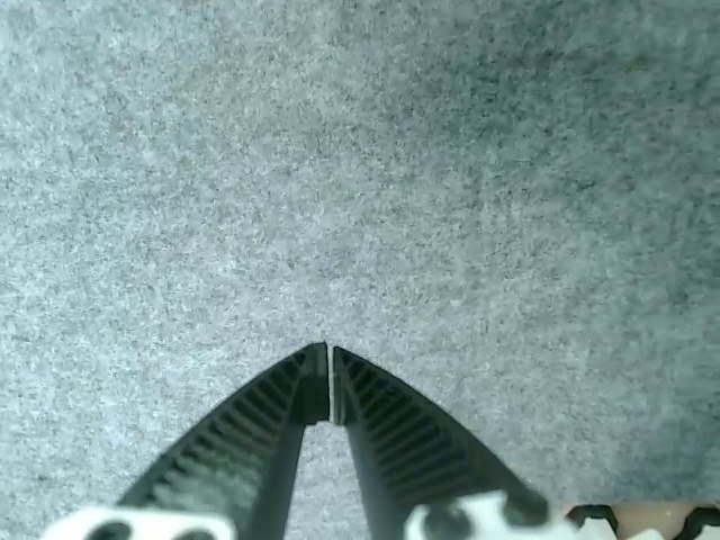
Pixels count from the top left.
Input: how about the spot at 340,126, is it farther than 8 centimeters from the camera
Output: Yep
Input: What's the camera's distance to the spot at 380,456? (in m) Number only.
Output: 0.093
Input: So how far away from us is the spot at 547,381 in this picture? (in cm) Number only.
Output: 23.1
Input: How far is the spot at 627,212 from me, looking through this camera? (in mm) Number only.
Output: 207
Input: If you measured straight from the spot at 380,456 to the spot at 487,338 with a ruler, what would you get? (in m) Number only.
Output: 0.145
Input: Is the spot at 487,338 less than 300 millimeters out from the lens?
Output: Yep
